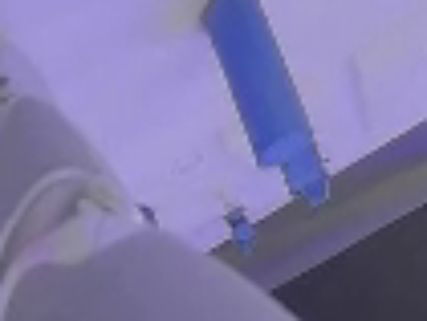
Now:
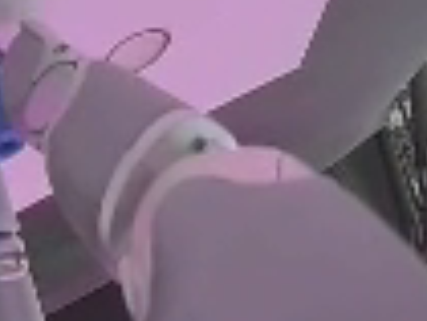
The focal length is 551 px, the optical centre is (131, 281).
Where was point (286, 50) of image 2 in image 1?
out of view
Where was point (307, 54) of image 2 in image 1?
out of view
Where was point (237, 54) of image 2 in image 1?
out of view
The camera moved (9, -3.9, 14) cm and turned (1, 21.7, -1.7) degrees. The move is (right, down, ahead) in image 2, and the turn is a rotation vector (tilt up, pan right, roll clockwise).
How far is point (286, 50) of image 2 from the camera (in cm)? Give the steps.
Match in image 1: out of view, so can't triangulate
Estimated depth ~ 23.3 cm
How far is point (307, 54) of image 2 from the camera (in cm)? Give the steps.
Match in image 1: out of view, so can't triangulate
Estimated depth ~ 25.1 cm
